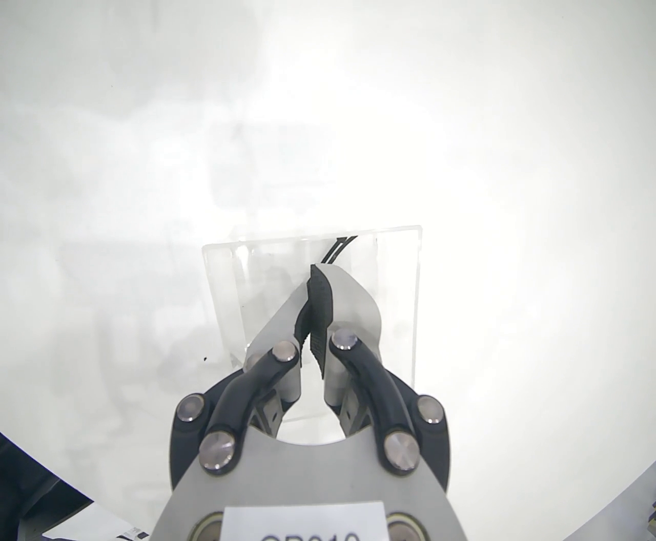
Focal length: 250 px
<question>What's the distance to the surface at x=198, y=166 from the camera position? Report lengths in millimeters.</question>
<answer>approximately 129 millimeters</answer>
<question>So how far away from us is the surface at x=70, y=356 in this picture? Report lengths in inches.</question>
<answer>approximately 5.7 inches</answer>
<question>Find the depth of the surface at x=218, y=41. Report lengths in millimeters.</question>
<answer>approximately 115 millimeters</answer>
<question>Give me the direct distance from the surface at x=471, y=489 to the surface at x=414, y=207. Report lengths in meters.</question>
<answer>approximately 0.286 meters</answer>
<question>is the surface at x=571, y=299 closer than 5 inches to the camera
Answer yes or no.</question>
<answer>no</answer>
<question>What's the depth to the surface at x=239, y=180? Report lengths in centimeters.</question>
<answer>approximately 13.4 centimeters</answer>
